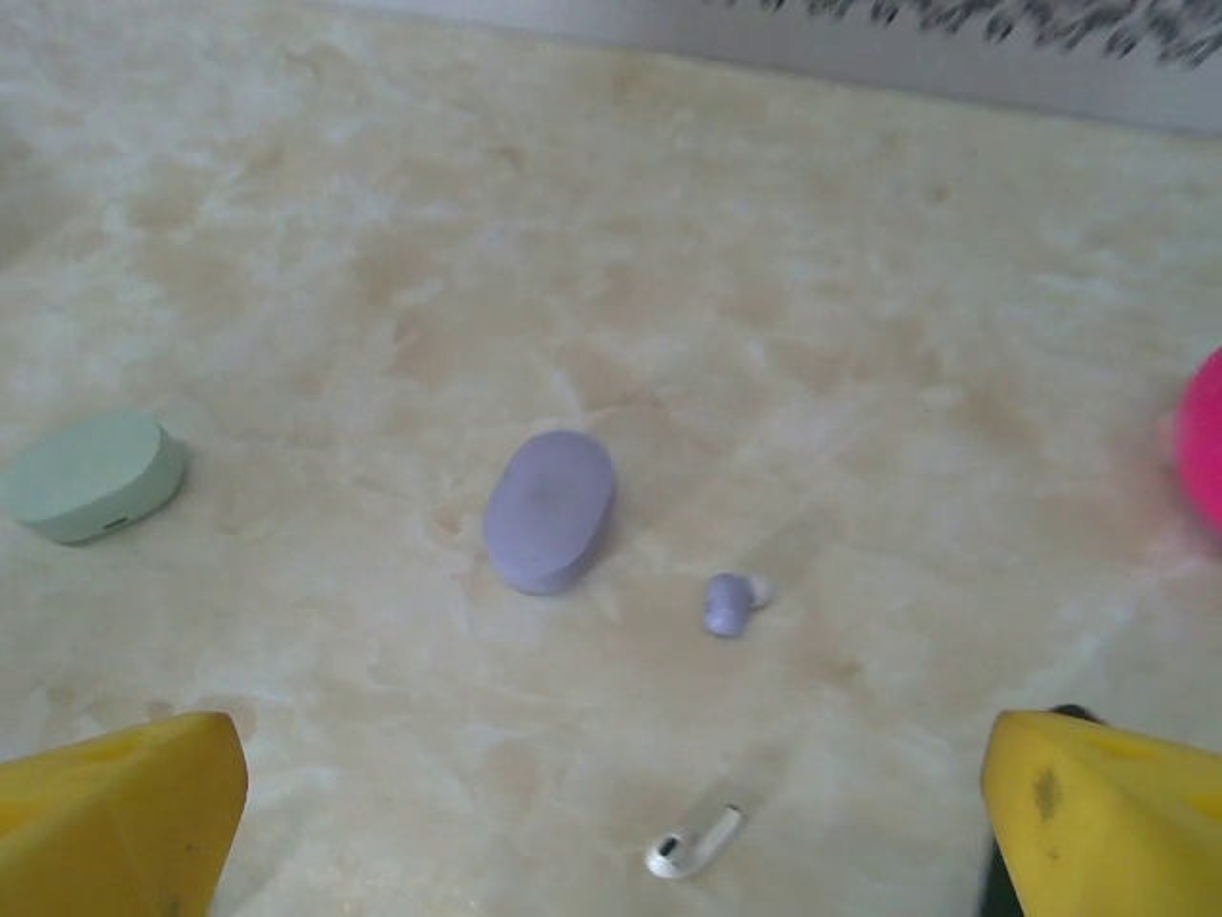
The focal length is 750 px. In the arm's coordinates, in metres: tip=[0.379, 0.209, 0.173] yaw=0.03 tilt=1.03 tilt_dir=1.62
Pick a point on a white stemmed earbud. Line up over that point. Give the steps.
White stemmed earbud: pixel (692, 843)
Spot straight below the gripper: (632, 871)
Gap right in the picture ≈ 0.018 m
Gap up in the picture ≈ 0.007 m
Picture right, in the arm's axes = (cos(yaw), sin(yaw)) = (cos(0.03), sin(0.03)) = (1.000, 0.030)
Picture up, in the arm's axes = (-sin(yaw), cos(yaw)) = (-0.030, 1.000)
Move = gap right * picture right + gap up * picture up = 0.018 * (1.000, 0.030) + 0.007 * (-0.030, 1.000) = (0.018, 0.008) m
Target = tip + move = (0.379, 0.209) + (0.018, 0.008) = (0.397, 0.217) m
Length of the move = sqrt(0.018^2 + 0.008^2) = 0.01970 m
Lined up to begin with (within 0.02 m)? 0.01970 < 0.02, so yes
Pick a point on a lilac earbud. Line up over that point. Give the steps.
Lilac earbud: pixel (728, 604)
Spot straight below the gripper: (632, 871)
Gap right in the picture ≈ 0.034 m
Gap up in the picture ≈ 0.080 m
Picture right, in the arm's axes = (cos(yaw), sin(yaw)) = (cos(0.03), sin(0.03)) = (1.000, 0.030)
Picture up, in the arm's axes = (-sin(yaw), cos(yaw)) = (-0.030, 1.000)
Move = gap right * picture right + gap up * picture up = 0.034 * (1.000, 0.030) + 0.080 * (-0.030, 1.000) = (0.032, 0.081) m
Target = tip + move = (0.379, 0.209) + (0.032, 0.081) = (0.411, 0.290) m
Length of the move = sqrt(0.032^2 + 0.081^2) = 0.087 m
Lined up to begin with (within 0.02 m)? 0.087 >= 0.02, so no
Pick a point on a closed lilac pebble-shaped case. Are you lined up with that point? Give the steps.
Closed lilac pebble-shaped case: pixel (552, 507)
Spot straight below the gripper: (632, 871)
Gap right in the picture ≈ -0.025 m
Gap up in the picture ≈ 0.111 m
Picture right, in the arm's axes = (cos(yaw), sin(yaw)) = (cos(0.03), sin(0.03)) = (1.000, 0.030)
Picture up, in the arm's axes = (-sin(yaw), cos(yaw)) = (-0.030, 1.000)
Move = gap right * picture right + gap up * picture up = -0.025 * (1.000, 0.030) + 0.111 * (-0.030, 1.000) = (-0.028, 0.110) m
Target = tip + move = (0.379, 0.209) + (-0.028, 0.110) = (0.351, 0.319) m
Length of the move = sqrt((-0.028)^2 + 0.110^2) = 0.114 m
Lined up (within 0.02 m)? 0.114 >= 0.02, so no
